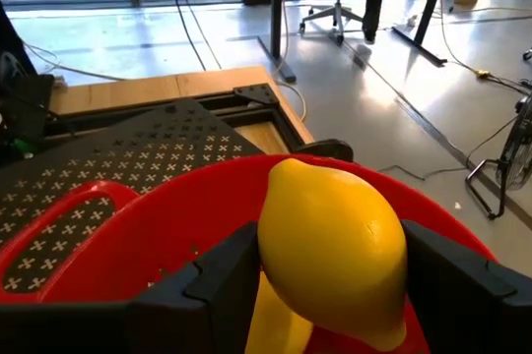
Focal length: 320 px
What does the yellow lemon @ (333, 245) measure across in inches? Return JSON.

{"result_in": 1.6}

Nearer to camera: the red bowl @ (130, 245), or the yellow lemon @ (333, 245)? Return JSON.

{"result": "yellow lemon"}

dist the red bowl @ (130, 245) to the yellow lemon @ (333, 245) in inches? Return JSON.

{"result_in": 3.2}

